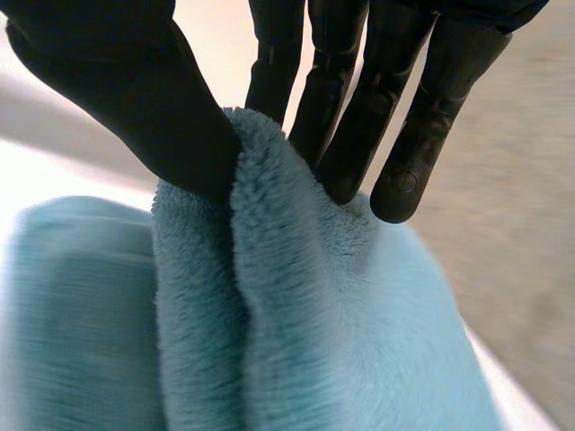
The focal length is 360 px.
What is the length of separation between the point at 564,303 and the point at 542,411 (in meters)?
0.156

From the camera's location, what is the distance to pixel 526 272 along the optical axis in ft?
1.776

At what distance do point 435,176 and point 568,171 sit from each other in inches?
7.86

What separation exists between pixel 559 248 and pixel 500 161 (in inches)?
6.50

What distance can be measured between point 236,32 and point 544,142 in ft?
1.819

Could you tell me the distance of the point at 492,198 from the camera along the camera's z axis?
0.594m

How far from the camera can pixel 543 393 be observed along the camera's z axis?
19.67 inches

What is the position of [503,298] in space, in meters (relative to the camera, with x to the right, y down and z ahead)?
(0.346, 0.136, 0.555)

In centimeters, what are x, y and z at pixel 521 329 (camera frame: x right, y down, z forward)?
(36.0, 17.7, 53.2)

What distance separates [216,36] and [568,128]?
1.962ft

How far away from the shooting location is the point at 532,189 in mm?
557

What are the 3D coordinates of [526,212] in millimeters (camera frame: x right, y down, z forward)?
(385, 0, 557)

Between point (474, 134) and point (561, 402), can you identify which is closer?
point (561, 402)

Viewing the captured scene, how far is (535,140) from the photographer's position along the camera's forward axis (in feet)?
1.862

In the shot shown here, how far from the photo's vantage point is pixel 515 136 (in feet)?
1.933

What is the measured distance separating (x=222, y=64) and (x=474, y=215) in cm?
53.5

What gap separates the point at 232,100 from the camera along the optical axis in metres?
0.727

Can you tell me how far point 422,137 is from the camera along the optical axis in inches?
4.71

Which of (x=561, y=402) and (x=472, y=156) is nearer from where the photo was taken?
(x=561, y=402)

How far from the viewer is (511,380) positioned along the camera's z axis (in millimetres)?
522
